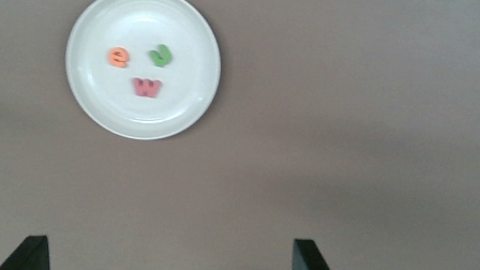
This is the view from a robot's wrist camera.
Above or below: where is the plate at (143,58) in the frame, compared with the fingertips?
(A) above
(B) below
(A) above
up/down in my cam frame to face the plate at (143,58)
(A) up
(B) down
(A) up
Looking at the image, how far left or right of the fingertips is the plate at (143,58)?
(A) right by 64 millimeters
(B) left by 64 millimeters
(B) left by 64 millimeters
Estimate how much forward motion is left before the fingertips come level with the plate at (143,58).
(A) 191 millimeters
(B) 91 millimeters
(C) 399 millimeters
(C) 399 millimeters
